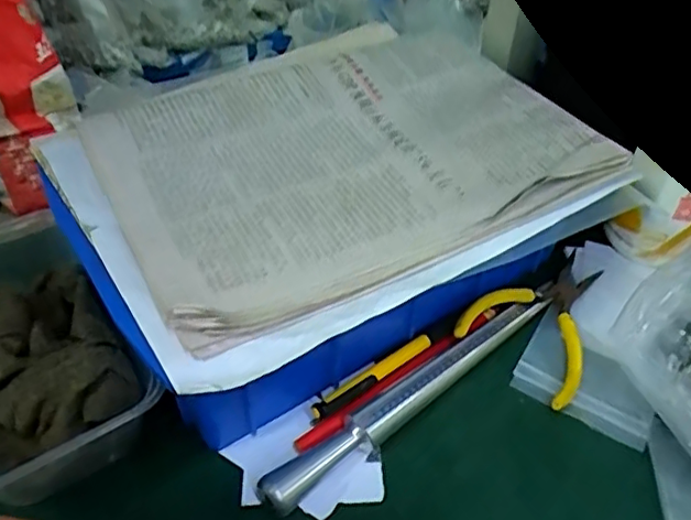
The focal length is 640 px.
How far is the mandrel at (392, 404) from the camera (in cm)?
37.2
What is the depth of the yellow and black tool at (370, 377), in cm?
37.8
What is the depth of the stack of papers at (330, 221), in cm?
37.4
